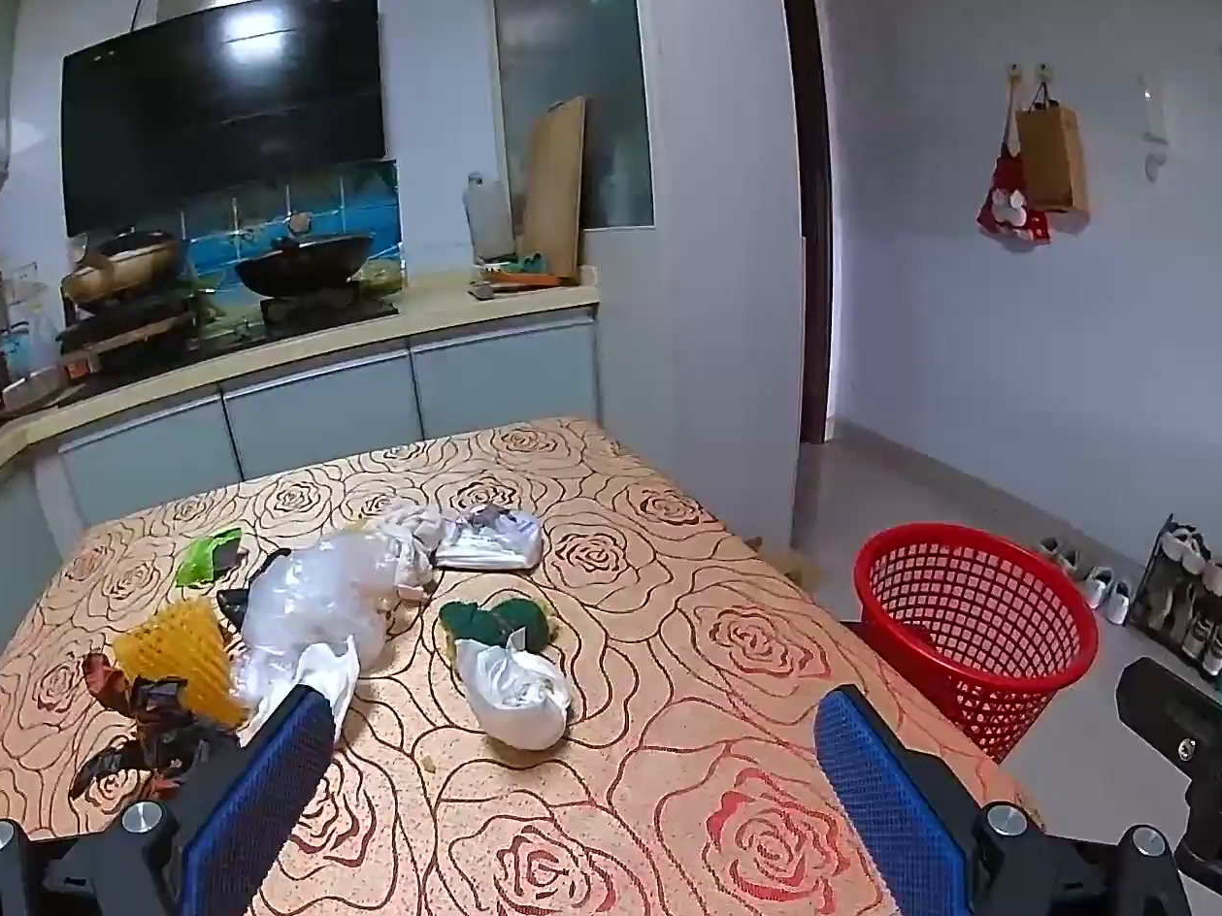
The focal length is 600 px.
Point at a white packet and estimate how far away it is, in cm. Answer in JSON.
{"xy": [489, 539], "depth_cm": 43.2}
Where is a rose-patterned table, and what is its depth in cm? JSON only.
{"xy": [572, 903], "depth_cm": 20.6}
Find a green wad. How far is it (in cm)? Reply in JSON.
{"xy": [494, 624], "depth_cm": 32.7}
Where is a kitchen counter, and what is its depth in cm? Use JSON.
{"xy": [232, 370], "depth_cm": 92.1}
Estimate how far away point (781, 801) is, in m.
0.240
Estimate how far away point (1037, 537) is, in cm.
154.0
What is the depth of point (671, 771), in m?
0.263
